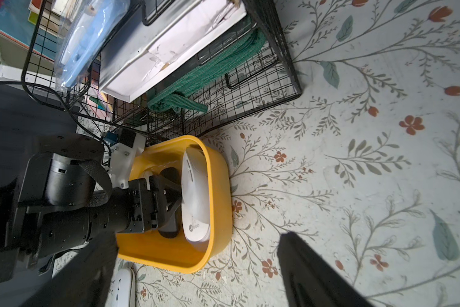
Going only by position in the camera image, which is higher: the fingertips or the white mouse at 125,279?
the fingertips
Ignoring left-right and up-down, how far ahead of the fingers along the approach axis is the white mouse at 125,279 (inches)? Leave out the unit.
6.7
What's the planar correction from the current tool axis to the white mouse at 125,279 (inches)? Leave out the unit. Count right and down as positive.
[-5.8, 13.5]
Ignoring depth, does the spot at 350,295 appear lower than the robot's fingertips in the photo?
yes
